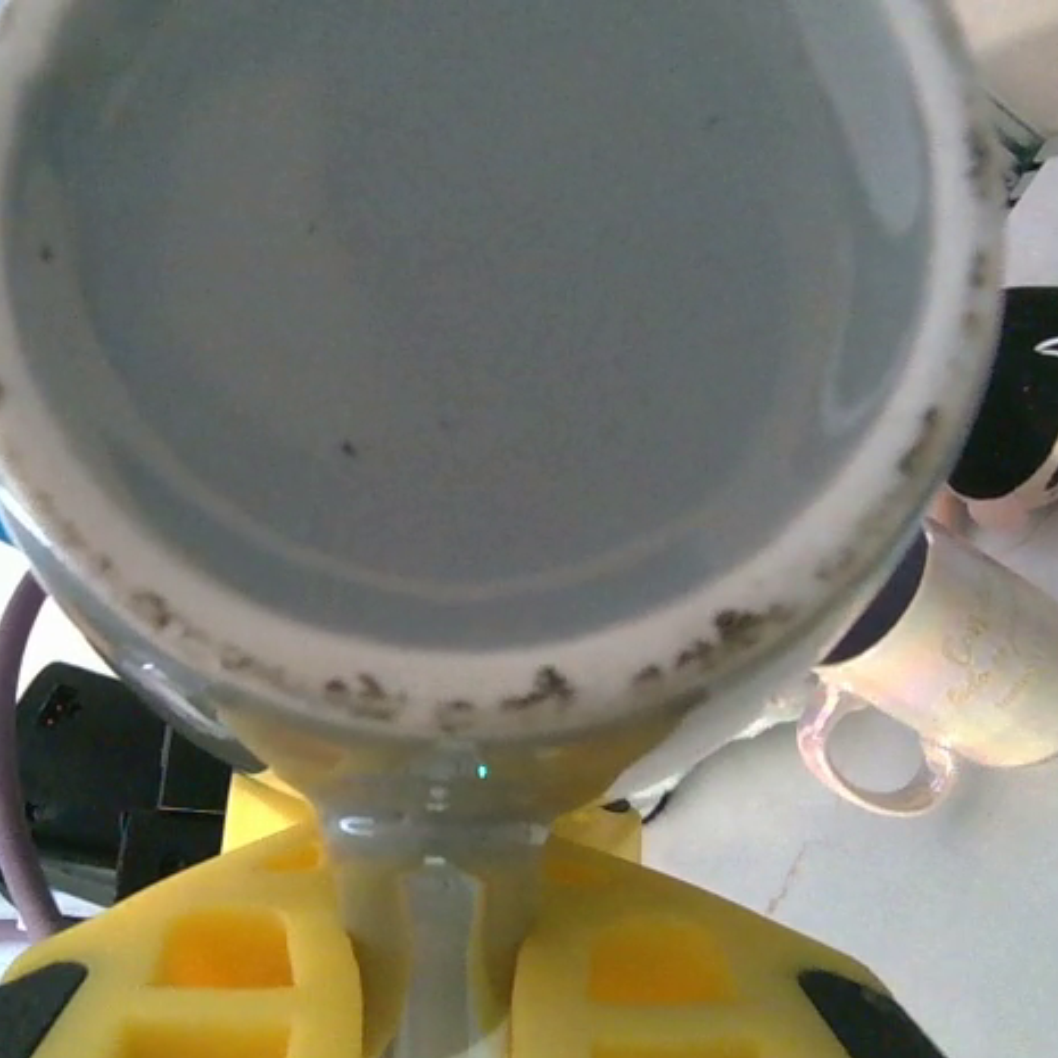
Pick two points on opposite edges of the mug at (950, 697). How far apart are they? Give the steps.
Real size: about 12.6 cm
Edges: (875, 811), (1027, 583)
Size in pixels = sqrt((1027 - 875)^2 + (811 - 583)^2) = 274 px
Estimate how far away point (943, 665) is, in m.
0.378
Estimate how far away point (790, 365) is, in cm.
5.7
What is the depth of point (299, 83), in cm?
6.2
